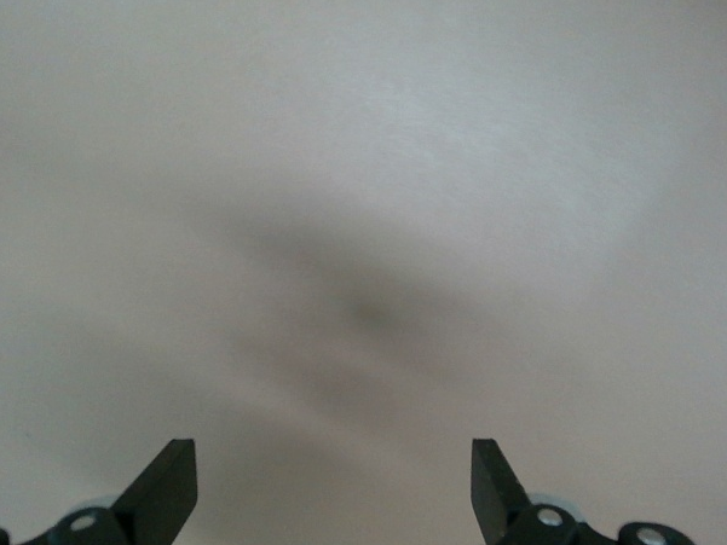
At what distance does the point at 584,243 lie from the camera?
0.33m

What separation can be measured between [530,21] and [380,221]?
0.17 m

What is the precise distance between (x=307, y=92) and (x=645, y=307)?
0.944 ft

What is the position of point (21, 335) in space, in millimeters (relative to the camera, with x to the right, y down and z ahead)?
(-280, 51, 381)

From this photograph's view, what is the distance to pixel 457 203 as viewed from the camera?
33.5cm

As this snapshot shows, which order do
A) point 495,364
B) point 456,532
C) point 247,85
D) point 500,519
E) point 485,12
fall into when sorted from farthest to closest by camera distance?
point 456,532 → point 495,364 → point 247,85 → point 485,12 → point 500,519

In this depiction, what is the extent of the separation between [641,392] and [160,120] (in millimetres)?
410

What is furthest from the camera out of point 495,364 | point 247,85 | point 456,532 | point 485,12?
point 456,532

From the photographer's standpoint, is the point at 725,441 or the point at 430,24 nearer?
the point at 430,24

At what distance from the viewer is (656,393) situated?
348 millimetres

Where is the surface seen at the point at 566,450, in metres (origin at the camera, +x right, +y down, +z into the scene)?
(0.158, 0.138, 0.362)

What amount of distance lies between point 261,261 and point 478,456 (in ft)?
0.82

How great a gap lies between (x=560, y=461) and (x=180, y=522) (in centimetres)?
31.5

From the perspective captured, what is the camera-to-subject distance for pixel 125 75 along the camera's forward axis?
33.6 cm

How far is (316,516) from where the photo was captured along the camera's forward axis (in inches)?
15.37

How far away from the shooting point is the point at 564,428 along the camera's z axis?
35.9 centimetres

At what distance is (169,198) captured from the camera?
1.150ft

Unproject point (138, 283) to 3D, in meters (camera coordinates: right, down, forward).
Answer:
(-0.176, 0.008, 0.365)

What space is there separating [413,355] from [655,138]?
22.7 centimetres

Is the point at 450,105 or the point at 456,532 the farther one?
the point at 456,532

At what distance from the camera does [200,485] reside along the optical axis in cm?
39.4

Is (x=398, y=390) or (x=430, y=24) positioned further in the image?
(x=398, y=390)

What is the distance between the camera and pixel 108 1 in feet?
1.07
